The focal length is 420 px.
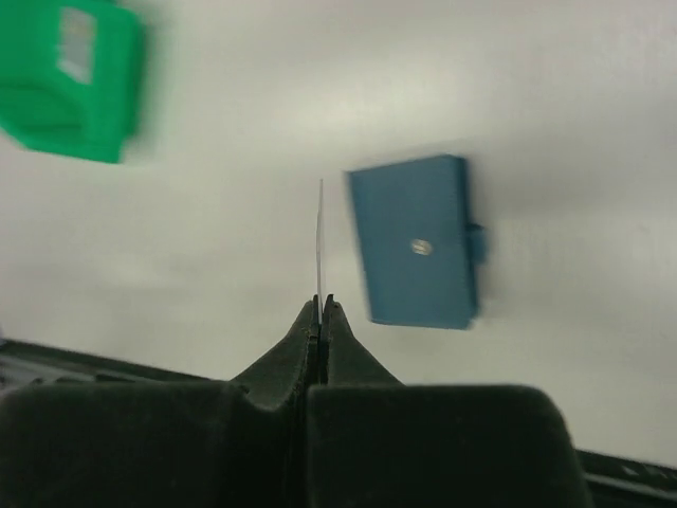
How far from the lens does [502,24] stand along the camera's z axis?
0.22m

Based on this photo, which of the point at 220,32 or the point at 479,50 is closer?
the point at 479,50

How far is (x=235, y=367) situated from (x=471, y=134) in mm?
297

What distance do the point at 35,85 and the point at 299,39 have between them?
0.955ft

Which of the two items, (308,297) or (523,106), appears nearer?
(523,106)

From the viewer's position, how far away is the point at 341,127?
0.28 metres

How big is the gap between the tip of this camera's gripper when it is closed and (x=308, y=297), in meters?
0.18

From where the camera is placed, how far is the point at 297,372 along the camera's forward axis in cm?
8.6

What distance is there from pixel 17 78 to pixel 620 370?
544 mm

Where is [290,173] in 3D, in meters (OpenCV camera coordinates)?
(-0.037, -0.061, 0.305)

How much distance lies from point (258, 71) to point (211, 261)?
0.17m

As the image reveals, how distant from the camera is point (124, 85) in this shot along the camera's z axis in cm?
32.4

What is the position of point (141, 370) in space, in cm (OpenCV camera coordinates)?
(-23.2, 13.3, 47.8)

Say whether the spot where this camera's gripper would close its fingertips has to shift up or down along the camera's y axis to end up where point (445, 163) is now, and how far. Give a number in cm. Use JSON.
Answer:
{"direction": "up", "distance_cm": 7.1}

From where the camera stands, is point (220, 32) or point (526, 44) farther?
point (220, 32)

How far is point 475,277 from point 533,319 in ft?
0.15

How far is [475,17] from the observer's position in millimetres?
222

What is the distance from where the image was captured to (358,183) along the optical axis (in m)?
0.27

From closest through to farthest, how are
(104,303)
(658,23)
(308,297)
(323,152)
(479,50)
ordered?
(658,23), (479,50), (323,152), (308,297), (104,303)

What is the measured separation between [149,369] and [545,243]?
429mm

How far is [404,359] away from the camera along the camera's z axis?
0.31m

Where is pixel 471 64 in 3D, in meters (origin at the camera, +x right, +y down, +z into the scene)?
(0.072, -0.107, 0.230)

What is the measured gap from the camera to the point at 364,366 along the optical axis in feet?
0.29

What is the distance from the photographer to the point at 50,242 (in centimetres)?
48.6

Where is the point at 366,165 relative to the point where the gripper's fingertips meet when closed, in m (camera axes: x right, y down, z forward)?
(0.023, -0.080, 0.127)

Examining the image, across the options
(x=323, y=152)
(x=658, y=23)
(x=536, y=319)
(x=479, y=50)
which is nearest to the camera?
(x=658, y=23)

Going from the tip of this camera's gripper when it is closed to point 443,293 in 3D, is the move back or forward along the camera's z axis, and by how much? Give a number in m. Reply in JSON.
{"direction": "forward", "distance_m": 0.100}
